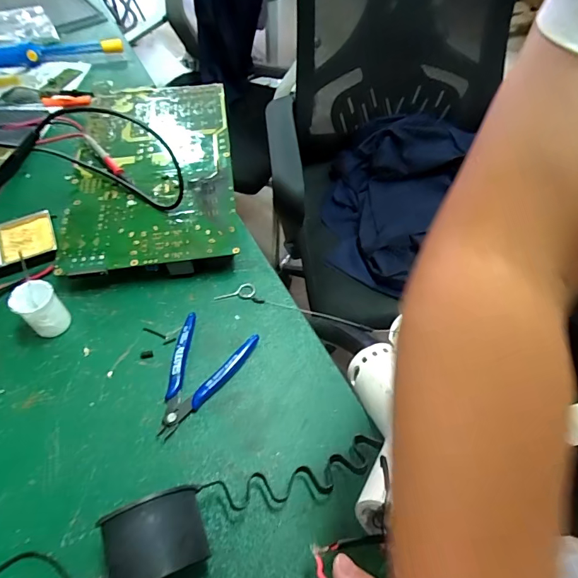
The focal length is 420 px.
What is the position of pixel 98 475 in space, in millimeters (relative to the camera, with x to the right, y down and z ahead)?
(-162, 158, 352)

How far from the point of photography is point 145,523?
10.66 inches

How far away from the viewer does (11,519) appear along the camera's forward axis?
0.334 m

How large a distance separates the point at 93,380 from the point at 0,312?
14.0cm

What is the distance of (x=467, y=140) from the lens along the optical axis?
0.919m

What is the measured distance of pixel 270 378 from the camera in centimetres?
40.5

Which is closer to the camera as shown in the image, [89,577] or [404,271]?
[89,577]

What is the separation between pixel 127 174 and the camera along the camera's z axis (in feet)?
1.693

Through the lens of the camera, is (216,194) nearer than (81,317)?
No

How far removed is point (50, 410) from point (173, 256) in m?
0.188

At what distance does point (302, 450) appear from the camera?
0.364m

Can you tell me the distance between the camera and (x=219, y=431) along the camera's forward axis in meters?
0.375

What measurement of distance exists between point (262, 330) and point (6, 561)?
27.5cm

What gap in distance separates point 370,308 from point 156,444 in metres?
0.492

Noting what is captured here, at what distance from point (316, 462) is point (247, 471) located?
0.060 meters

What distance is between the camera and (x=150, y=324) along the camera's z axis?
438 millimetres

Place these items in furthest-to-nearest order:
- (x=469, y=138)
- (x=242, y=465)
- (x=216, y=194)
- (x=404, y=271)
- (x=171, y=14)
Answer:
(x=171, y=14)
(x=469, y=138)
(x=404, y=271)
(x=216, y=194)
(x=242, y=465)

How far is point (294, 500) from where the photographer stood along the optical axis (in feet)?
1.127

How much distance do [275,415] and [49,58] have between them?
2.553 ft

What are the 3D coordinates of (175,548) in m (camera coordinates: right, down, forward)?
(-0.074, 0.169, 0.271)

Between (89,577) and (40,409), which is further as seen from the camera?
(40,409)

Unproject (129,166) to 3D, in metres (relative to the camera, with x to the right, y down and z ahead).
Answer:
(-0.204, -0.156, 0.531)

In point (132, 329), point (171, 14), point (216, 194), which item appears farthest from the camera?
point (171, 14)
